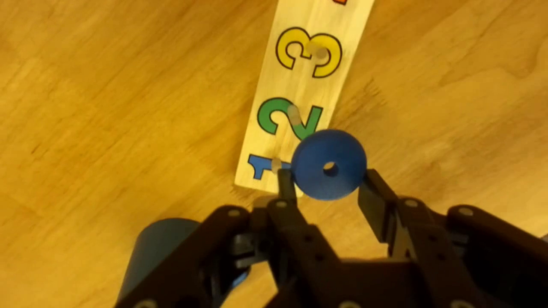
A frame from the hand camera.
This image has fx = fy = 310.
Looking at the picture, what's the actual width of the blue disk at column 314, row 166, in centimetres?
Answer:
about 3.9 cm
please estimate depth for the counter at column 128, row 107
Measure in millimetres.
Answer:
about 216 mm
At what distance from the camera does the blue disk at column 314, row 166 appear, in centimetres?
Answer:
about 16.4 cm
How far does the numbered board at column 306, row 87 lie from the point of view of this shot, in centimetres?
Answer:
about 21.4 cm
